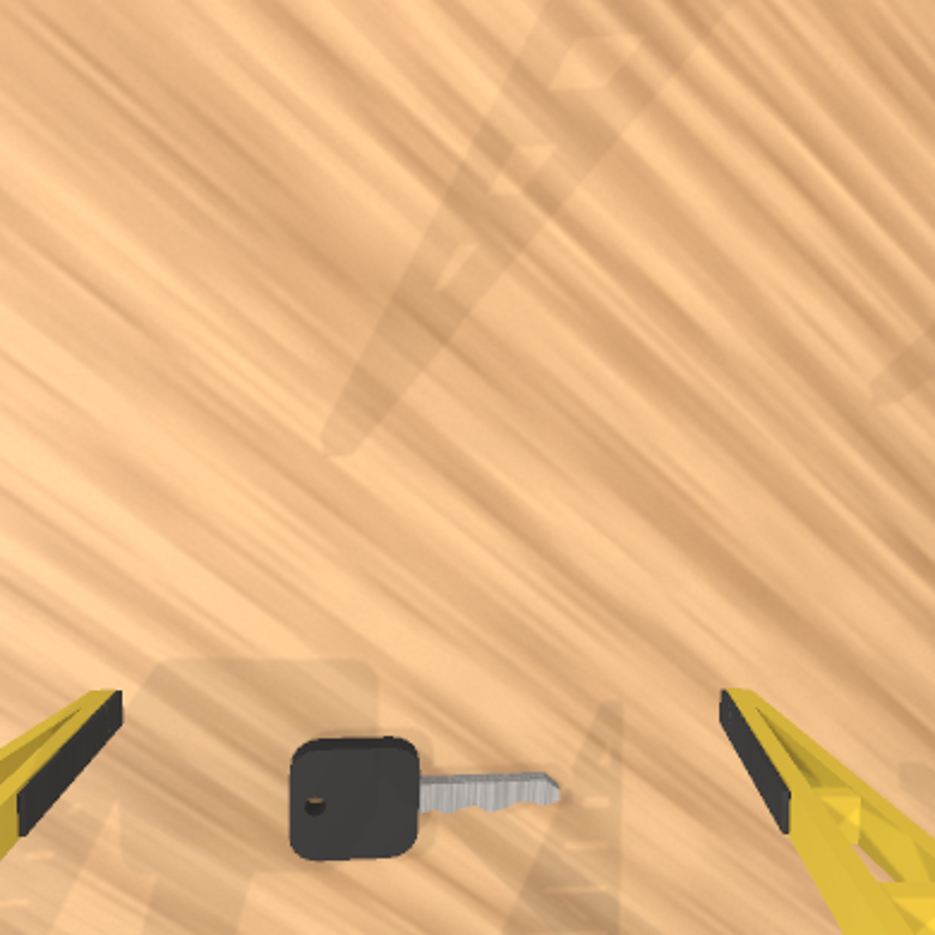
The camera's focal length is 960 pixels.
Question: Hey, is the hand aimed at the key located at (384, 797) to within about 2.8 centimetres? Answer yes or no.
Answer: No

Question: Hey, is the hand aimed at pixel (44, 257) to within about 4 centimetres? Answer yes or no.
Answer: No

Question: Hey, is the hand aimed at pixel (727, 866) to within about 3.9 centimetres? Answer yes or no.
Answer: No

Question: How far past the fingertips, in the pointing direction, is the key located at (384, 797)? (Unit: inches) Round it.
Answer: 2 inches

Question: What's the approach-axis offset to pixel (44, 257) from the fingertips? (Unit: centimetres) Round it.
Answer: 3 centimetres

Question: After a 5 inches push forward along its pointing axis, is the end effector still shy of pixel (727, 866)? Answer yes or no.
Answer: No

